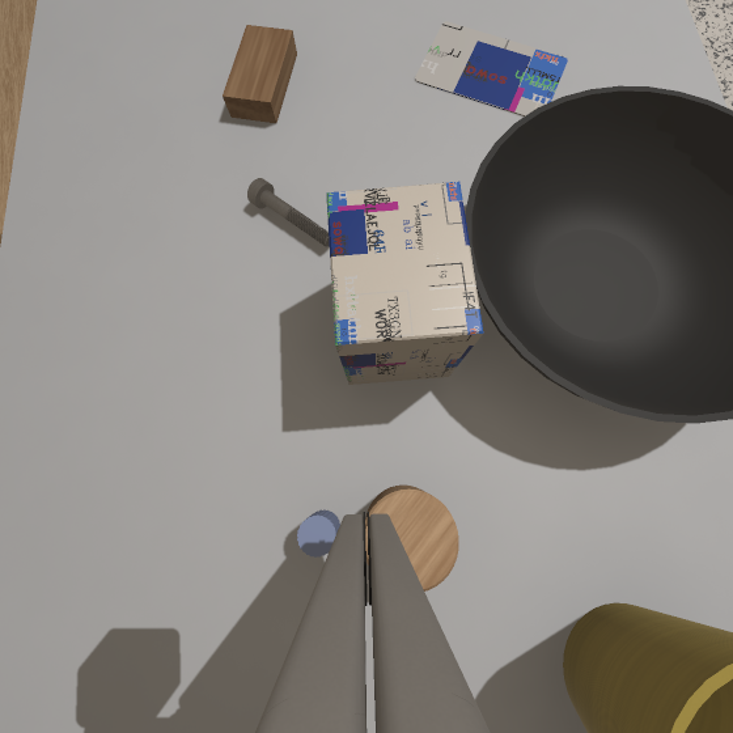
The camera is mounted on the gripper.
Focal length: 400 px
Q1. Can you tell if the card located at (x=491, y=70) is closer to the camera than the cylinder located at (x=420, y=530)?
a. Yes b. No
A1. b

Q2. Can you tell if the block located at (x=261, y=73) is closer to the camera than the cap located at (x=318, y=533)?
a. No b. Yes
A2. a

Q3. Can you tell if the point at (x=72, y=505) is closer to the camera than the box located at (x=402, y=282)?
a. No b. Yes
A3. a

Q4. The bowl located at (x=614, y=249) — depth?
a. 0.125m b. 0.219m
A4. b

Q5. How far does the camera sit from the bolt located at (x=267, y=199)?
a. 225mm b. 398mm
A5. a

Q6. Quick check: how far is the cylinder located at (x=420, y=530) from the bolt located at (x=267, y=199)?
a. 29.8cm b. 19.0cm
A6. b

